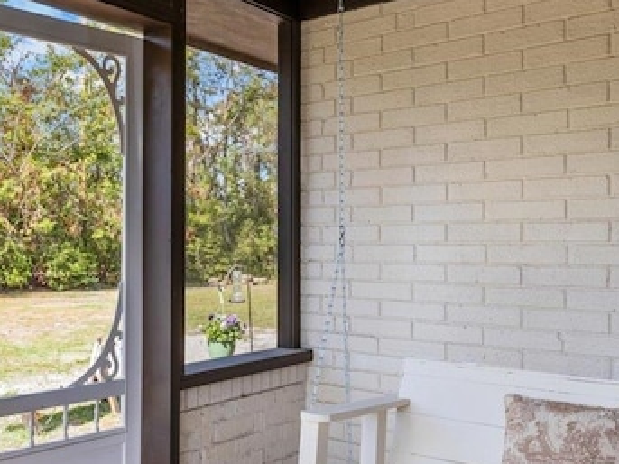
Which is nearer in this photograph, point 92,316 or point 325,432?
point 325,432

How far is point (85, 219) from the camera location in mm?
2732

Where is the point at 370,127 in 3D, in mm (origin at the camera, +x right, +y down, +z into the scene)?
(288, -499, 3422)

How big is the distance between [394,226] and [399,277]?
0.77 feet

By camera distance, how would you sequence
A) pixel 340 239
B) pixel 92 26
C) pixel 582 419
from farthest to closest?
pixel 340 239 > pixel 92 26 > pixel 582 419

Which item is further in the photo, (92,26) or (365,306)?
(365,306)

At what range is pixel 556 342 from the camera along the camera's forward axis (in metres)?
2.91

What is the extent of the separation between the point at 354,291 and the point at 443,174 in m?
0.71

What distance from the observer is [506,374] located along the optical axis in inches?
98.5

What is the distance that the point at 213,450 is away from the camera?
3.05 m

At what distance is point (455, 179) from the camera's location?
10.4 ft

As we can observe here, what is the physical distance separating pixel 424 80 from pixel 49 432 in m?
2.17

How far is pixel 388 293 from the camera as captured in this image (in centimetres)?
335

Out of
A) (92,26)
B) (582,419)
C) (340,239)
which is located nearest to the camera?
(582,419)

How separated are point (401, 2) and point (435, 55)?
0.33 meters

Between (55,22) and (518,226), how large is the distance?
2004mm

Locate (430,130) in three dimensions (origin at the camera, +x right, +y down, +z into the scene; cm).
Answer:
(54, -45, 324)

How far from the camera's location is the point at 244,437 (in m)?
3.21

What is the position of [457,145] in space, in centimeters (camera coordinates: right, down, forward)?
(64, -38, 317)

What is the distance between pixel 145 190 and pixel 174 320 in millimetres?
547

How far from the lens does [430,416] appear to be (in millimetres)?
2587

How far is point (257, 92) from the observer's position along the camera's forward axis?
3541 millimetres

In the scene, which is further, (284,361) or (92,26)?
(284,361)
